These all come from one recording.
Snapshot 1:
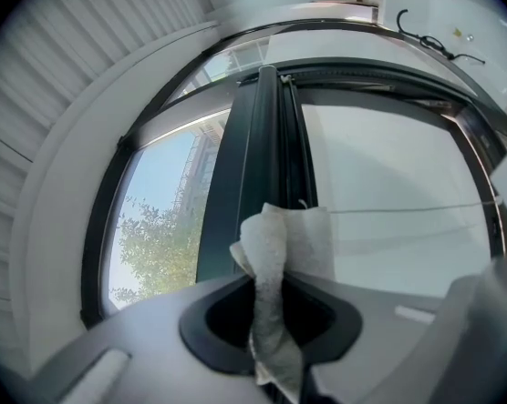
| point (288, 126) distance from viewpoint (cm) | 21.4 |
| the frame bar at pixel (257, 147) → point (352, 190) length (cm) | 19.1 |
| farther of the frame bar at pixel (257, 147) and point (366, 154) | point (366, 154) |
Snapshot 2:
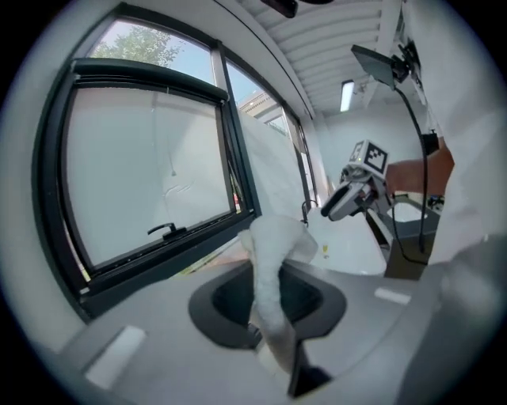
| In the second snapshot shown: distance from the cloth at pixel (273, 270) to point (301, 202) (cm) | 192.6 |
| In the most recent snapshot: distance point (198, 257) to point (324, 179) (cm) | 288.5 |
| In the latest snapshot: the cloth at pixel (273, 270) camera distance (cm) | 9.6 |
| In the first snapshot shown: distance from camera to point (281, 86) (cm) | 26.3 |
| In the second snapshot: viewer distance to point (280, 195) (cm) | 125.3 |
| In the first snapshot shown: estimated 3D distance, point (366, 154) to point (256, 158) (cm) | 25.1 |
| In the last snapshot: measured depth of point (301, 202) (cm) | 188.1 |
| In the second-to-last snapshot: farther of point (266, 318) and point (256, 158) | point (256, 158) |
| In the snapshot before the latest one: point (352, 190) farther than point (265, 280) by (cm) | 13.2 |
